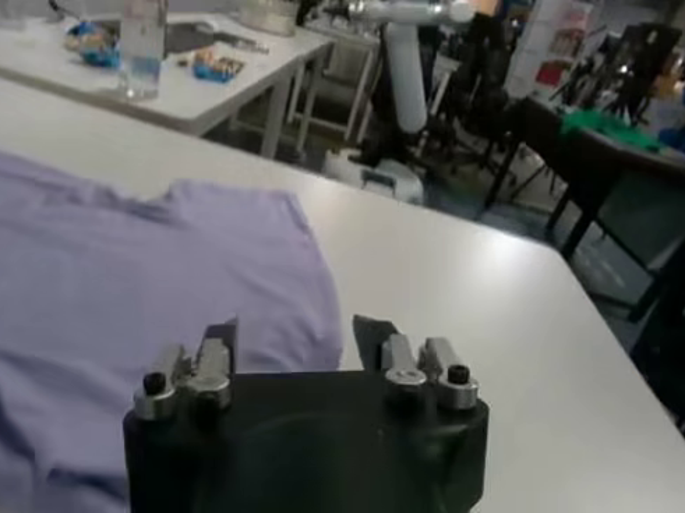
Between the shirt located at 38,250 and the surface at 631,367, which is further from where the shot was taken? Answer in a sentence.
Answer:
The surface at 631,367 is farther.
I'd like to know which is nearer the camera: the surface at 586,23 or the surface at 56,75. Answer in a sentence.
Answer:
The surface at 56,75 is in front.
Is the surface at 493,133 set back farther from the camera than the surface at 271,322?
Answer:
yes
